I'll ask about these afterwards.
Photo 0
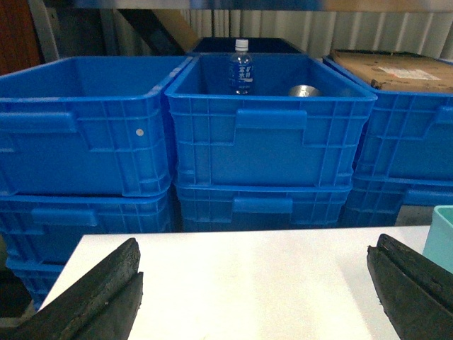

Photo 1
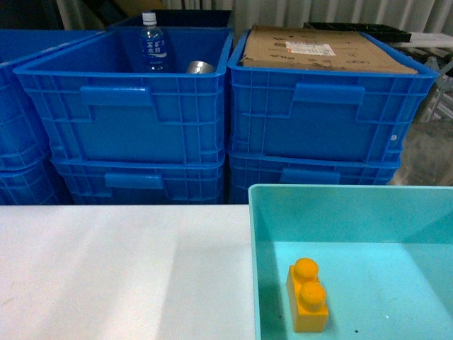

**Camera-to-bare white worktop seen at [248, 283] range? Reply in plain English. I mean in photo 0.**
About 38.5 centimetres.

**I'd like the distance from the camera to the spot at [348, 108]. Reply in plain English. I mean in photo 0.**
42.1 centimetres, roughly.

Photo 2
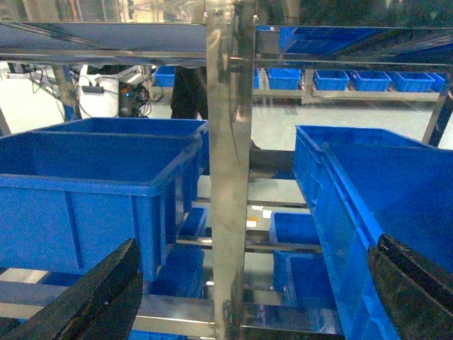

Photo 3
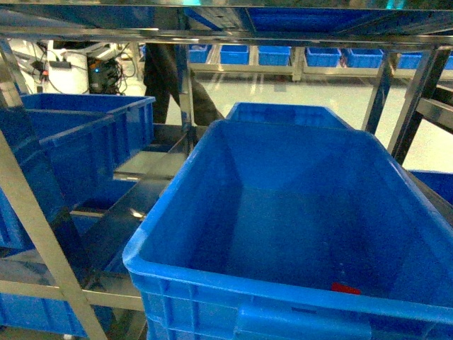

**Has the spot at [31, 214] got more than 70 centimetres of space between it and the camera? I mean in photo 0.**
Nope

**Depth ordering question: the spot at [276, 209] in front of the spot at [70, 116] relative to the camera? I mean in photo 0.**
Nope

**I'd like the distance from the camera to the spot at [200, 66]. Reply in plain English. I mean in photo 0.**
74.5 centimetres from the camera.

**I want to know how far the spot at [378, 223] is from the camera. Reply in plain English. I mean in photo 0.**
57.7 centimetres, roughly.

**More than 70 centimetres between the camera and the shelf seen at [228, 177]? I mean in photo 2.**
Nope

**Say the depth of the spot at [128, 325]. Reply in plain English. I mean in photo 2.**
The spot at [128, 325] sits about 9.3 centimetres away.

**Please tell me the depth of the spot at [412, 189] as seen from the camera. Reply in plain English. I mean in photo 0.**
52.3 centimetres.

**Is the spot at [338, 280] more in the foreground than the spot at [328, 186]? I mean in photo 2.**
Yep

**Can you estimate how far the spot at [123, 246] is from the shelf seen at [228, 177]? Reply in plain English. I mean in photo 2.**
Estimated: 18.8 centimetres.

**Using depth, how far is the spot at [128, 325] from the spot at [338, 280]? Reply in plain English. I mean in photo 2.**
It comes to 41.4 centimetres.

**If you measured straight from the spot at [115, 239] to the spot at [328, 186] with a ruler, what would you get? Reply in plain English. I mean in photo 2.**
Straight line: 38.6 centimetres.

